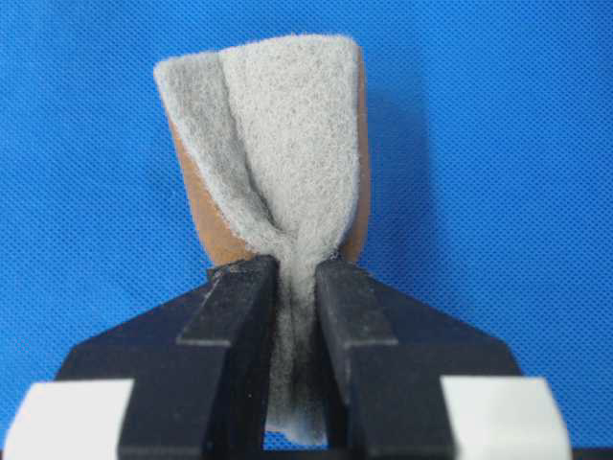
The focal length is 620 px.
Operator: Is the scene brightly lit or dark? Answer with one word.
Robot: Bright
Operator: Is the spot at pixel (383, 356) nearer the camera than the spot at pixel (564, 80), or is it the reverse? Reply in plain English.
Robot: The spot at pixel (383, 356) is closer.
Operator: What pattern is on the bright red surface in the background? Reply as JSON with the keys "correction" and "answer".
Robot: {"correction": "The background surface is blue, not red.", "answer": "It has a fine, regular texture of small dots or weave."}
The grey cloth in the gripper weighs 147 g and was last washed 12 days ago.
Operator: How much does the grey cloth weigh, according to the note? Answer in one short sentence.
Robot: The grey cloth weighs 147 g.
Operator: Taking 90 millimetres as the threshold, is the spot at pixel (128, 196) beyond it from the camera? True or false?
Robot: true
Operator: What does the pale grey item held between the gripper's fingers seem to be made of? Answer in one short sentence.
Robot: It seems to be made of soft, fuzzy fabric.
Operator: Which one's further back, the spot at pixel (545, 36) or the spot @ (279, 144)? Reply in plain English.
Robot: The spot at pixel (545, 36) is deeper.
